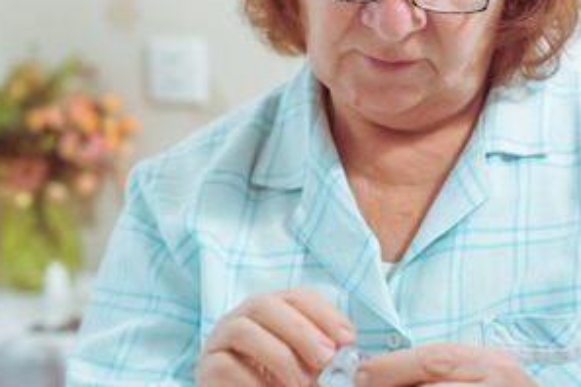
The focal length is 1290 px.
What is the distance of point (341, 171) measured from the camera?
1.14 metres

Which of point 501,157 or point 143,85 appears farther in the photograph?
point 143,85

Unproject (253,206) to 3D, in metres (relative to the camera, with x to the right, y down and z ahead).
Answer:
(-0.03, 0.01, 1.17)

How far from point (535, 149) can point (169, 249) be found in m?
0.34

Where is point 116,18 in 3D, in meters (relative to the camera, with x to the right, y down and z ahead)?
(-0.30, -0.31, 2.26)

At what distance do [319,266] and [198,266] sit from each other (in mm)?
114

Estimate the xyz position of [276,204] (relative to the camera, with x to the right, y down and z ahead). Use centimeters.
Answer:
(-1, 1, 117)

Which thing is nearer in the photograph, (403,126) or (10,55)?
(403,126)

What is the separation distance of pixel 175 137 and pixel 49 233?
0.92 feet

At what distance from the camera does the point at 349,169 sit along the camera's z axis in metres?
1.18

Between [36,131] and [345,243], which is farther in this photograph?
[36,131]

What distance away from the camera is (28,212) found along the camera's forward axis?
227 cm

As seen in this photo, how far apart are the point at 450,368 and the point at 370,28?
11.4 inches

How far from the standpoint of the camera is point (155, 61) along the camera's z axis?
223 cm

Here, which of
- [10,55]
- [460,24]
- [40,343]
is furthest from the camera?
[10,55]

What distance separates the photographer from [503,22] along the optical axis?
3.69ft

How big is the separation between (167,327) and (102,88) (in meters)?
1.20

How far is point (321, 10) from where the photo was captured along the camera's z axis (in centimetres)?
106

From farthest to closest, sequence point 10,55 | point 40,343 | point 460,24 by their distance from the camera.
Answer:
point 10,55
point 40,343
point 460,24

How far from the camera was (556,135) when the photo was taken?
3.76 feet

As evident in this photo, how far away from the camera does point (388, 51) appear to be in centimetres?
105

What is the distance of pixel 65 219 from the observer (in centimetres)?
227

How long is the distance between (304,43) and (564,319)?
373 mm
